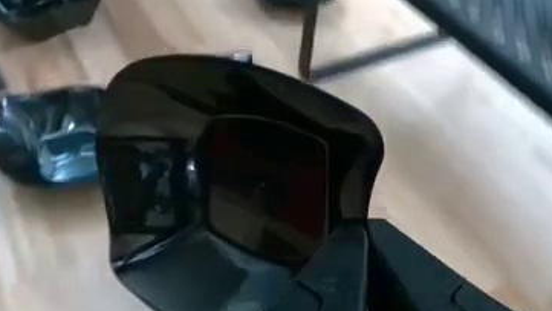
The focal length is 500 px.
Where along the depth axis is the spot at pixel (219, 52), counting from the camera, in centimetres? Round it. ~43 centimetres
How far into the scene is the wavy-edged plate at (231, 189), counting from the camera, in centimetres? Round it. ~14 centimetres
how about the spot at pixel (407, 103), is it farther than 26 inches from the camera No
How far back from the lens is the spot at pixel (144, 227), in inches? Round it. ~6 inches
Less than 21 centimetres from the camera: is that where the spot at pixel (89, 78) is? No
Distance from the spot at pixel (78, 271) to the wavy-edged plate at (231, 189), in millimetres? ~183 millimetres
